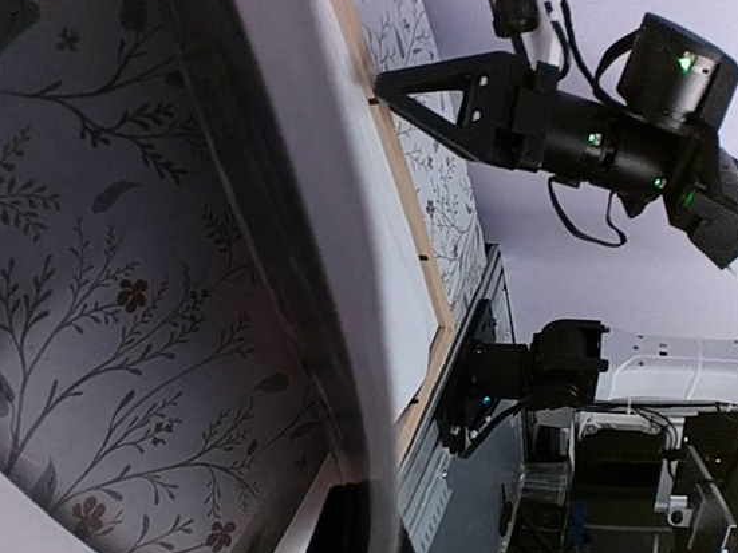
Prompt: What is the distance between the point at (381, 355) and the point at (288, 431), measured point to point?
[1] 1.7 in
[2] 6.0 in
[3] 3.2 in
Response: 3

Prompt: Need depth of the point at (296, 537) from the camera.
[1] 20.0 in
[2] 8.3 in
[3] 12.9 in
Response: 2

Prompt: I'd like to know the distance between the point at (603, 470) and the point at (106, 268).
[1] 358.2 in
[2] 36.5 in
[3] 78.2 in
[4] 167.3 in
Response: 4

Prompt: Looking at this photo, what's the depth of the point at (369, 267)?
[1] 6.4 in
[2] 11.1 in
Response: 2

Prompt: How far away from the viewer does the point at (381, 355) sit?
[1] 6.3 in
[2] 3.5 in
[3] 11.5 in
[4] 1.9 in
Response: 3

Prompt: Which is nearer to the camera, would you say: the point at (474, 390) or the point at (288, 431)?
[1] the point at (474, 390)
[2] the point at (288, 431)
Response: 2

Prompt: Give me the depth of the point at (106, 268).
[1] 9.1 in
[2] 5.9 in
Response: 2

